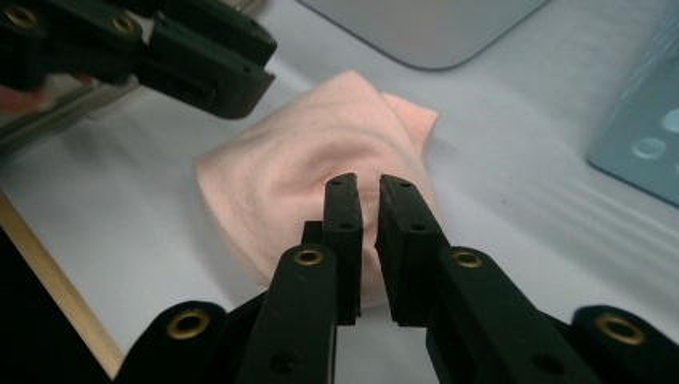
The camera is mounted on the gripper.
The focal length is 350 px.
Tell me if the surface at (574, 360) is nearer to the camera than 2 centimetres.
Nope

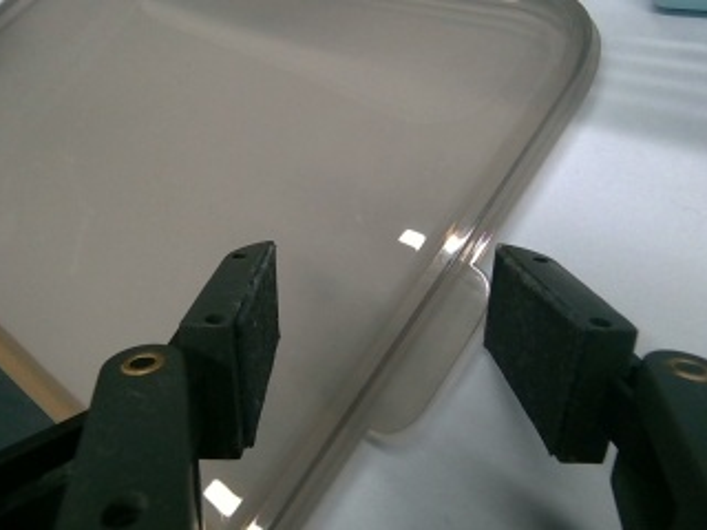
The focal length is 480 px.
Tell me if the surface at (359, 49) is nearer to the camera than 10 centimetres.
Nope

